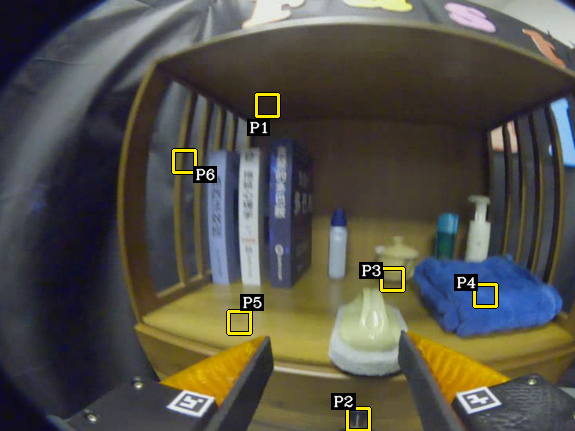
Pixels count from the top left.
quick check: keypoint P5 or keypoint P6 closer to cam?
Keypoint P5.
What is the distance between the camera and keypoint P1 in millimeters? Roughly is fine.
Approx. 459 mm.
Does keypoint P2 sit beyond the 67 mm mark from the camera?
Yep.
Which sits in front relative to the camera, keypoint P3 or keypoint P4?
Keypoint P4.
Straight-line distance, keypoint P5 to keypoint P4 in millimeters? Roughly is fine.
Approx. 285 mm.
